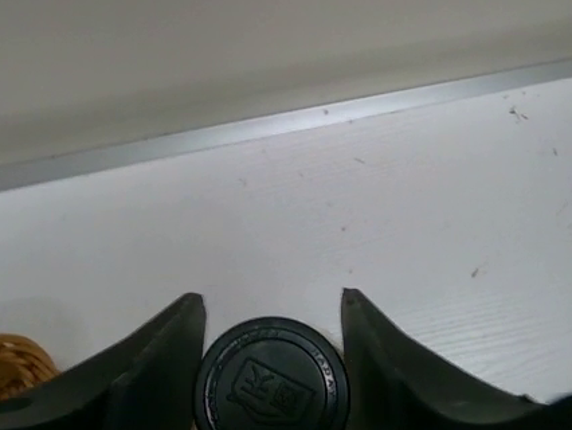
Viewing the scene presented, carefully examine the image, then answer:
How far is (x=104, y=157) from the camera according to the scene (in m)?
0.415

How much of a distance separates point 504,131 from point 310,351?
36.1cm

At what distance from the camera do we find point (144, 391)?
90 mm

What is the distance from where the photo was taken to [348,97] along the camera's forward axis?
44.1cm

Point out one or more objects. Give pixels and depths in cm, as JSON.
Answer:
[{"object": "metal strip", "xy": [261, 131], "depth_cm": 42.1}, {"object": "tall dark bottle", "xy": [271, 395], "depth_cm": 9.7}]

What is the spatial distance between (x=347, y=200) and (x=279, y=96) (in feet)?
0.359

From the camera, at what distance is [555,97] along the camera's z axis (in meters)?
0.422

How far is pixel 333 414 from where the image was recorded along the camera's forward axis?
96mm

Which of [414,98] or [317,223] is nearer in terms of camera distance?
[317,223]

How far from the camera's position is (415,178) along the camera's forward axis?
1.296 feet

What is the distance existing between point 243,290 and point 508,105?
0.254 metres

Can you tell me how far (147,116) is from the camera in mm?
426

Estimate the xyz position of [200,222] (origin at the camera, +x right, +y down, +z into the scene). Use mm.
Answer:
(-62, 6, 384)

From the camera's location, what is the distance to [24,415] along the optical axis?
0.065m

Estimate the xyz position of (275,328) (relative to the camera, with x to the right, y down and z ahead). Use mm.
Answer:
(-2, 23, 104)

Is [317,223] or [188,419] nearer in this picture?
[188,419]

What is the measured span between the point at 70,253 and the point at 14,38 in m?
0.145
